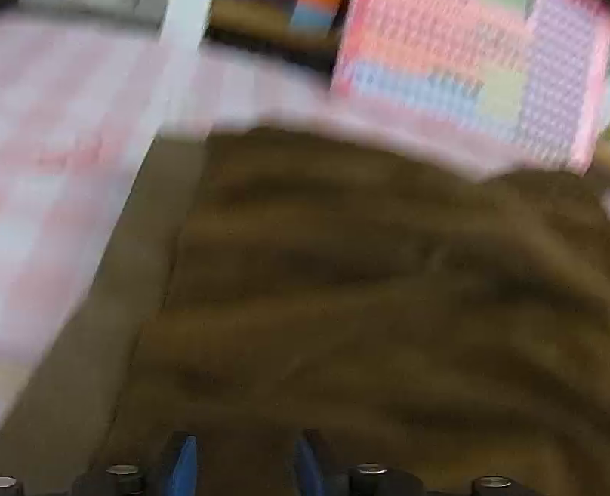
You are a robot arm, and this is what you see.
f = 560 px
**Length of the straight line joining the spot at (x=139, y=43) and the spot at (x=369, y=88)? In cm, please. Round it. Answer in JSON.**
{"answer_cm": 21}

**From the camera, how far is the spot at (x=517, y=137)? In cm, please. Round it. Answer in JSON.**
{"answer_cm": 56}

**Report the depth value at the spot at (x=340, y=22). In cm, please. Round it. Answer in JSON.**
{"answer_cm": 50}

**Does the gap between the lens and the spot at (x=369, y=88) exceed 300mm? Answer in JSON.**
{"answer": true}

